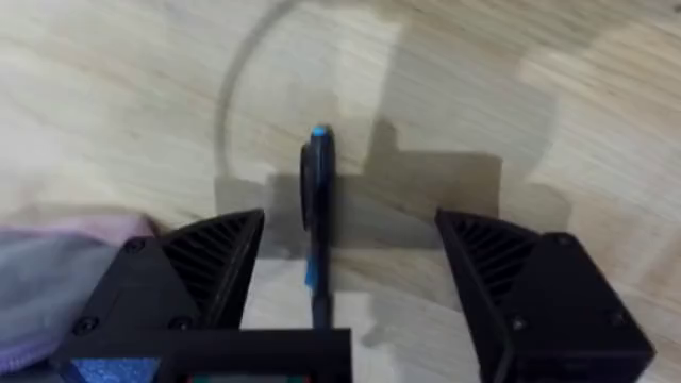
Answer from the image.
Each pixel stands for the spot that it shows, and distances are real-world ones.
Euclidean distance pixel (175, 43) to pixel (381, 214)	13.4 cm
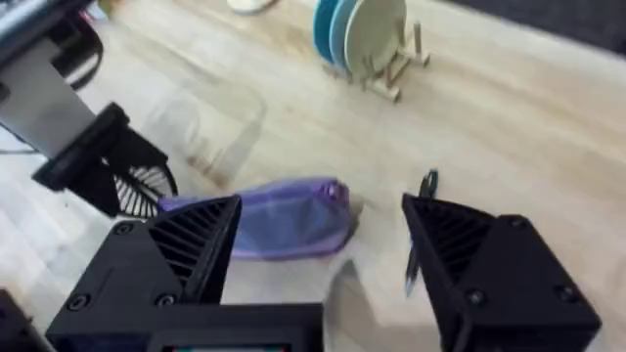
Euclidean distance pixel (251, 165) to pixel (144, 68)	29.6 cm
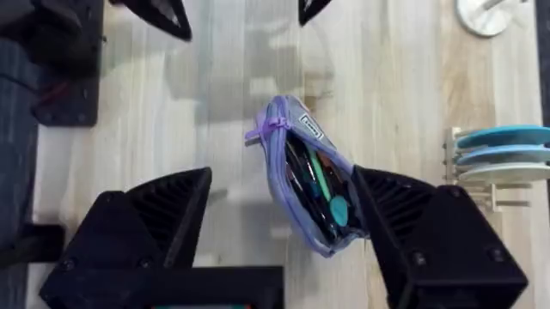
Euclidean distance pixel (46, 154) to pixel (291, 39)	37.6 cm
